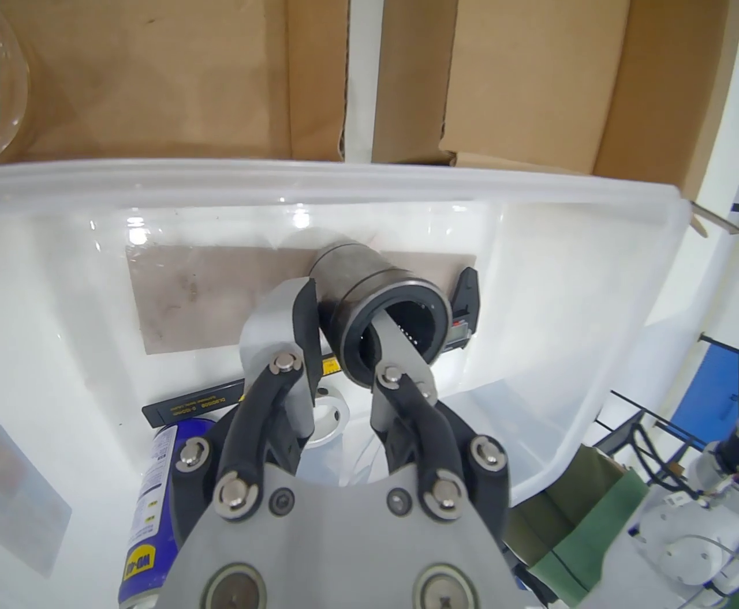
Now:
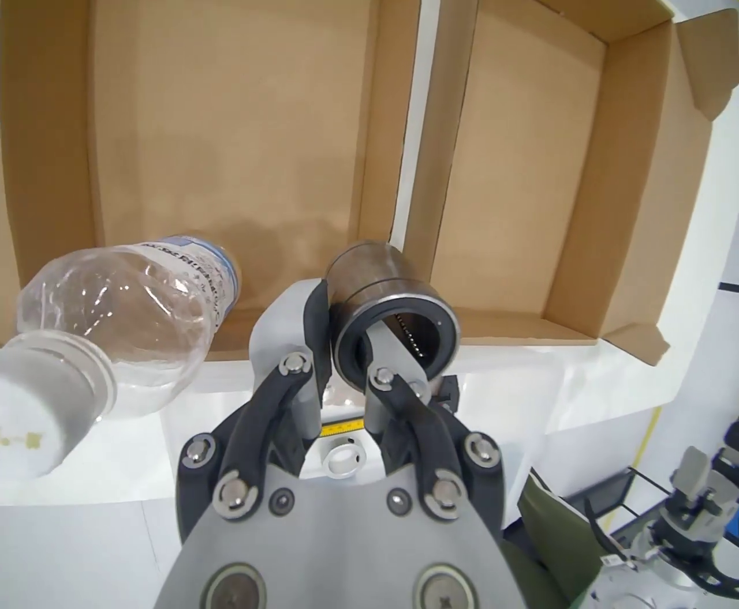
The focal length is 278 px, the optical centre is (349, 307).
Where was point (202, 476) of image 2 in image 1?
on the gripper
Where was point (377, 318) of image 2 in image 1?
moved
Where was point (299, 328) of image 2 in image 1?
moved
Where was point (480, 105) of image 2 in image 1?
out of view
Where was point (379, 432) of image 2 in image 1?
on the gripper
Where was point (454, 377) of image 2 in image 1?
[474, 280]
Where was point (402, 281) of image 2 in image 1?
moved
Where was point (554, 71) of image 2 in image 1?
out of view
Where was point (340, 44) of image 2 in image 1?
out of view
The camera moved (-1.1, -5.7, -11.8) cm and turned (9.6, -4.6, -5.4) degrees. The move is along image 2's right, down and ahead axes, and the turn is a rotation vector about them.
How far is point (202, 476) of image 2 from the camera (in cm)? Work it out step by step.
In image 1: it moves with the camera, so can't triangulate
Depth ≈ 6.8 cm
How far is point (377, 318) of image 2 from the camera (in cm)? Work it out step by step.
In image 1: it moved, so can't triangulate
Depth ≈ 11.6 cm
